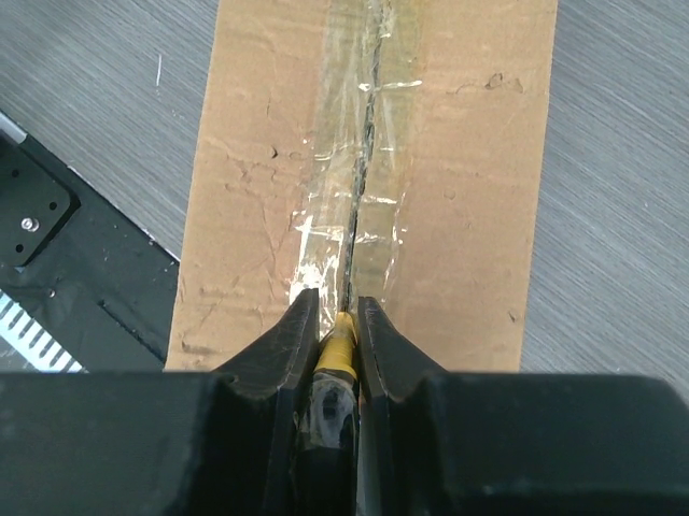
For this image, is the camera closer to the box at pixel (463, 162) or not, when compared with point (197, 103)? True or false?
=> true
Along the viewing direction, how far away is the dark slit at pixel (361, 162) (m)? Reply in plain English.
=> About 0.194m.
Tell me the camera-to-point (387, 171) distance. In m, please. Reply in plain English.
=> 0.193m from the camera.
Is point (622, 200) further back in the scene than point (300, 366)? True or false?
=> true
